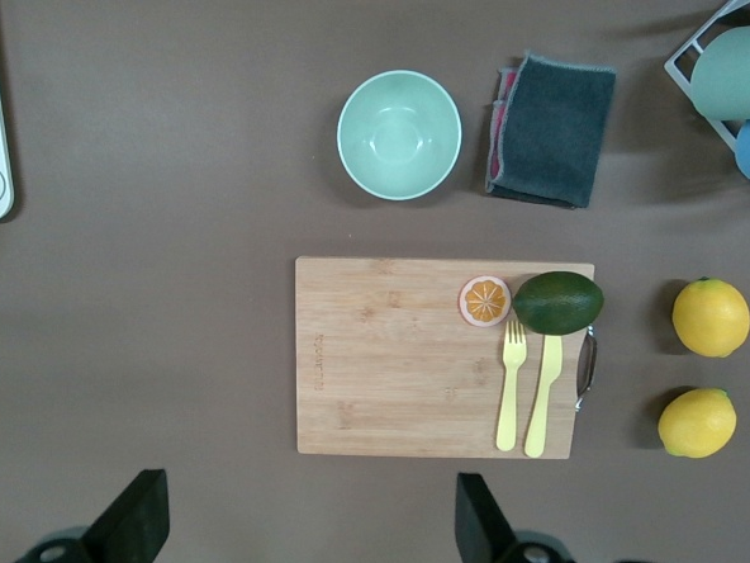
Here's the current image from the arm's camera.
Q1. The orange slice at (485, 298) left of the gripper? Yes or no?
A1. No

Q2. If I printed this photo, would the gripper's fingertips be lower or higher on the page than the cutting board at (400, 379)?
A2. Lower

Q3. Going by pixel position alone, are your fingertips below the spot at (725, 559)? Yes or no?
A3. No

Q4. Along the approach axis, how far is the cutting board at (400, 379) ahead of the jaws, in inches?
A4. 15.7 in

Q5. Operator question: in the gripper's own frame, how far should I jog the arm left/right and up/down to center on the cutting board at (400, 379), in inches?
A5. Right by 2.9 in; down by 2.8 in

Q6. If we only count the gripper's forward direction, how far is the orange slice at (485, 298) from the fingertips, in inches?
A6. 15.0 in

